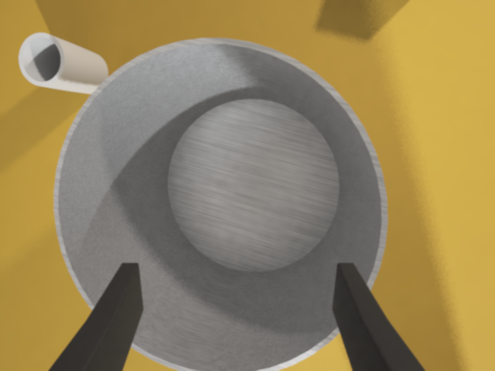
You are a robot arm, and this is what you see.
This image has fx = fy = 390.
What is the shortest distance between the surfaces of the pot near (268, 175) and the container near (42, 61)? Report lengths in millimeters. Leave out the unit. 65
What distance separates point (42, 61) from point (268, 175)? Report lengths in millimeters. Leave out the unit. 181
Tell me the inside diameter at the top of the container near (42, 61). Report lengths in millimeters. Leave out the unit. 29
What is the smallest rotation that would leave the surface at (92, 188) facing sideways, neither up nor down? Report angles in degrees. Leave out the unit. 3
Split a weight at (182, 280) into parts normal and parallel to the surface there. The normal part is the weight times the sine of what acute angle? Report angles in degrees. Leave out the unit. 9
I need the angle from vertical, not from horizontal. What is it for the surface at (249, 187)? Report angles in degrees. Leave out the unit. 90
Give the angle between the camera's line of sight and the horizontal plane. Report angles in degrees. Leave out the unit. 77
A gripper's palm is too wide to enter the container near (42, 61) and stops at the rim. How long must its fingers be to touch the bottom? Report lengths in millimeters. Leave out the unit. 50
